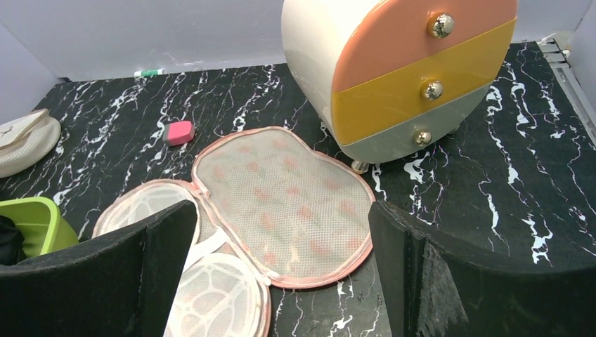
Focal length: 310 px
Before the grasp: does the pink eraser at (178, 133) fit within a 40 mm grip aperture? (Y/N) N
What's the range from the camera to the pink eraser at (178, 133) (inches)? 21.7 in
